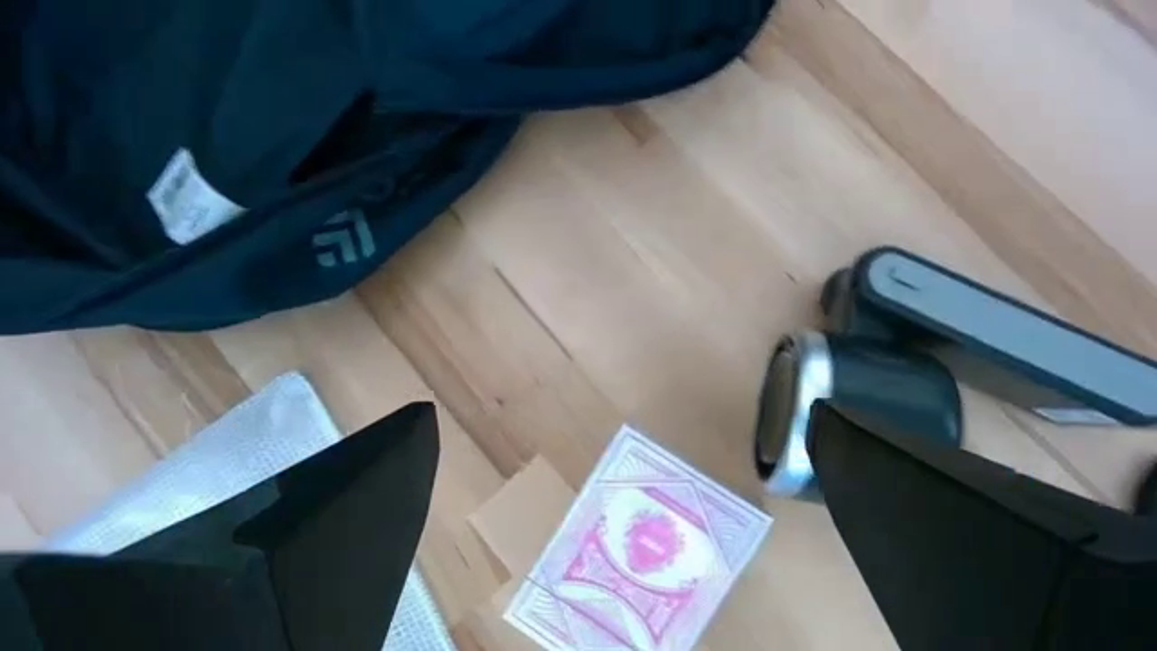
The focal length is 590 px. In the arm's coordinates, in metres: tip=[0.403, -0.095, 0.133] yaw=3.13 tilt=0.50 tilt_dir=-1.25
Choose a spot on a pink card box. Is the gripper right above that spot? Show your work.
Pink card box: at (631, 554)
Going straight down, the gripper lands at: (658, 408)
Offset right in the image ≈ -0.009 m
Offset up in the image ≈ -0.055 m
Image right, in the arm's axes = (cos(yaw), sin(yaw)) = (cos(3.13), sin(3.13)) = (-1.000, 0.012)
Image up, in the arm's axes = (-sin(yaw), cos(yaw)) = (-0.012, -1.000)
Move = offset right × image right + offset up × image up = -0.009 × (-1.000, 0.012) + (-0.055) × (-0.012, -1.000) = (0.010, 0.055) m
New position = tip + move = (0.403, -0.095) + (0.010, 0.055) = (0.413, -0.040) m
Distance to move = √(0.010² + 0.055²) = 0.056 m
Lined up (within 0.02 m)? 0.056 ≥ 0.02, so no
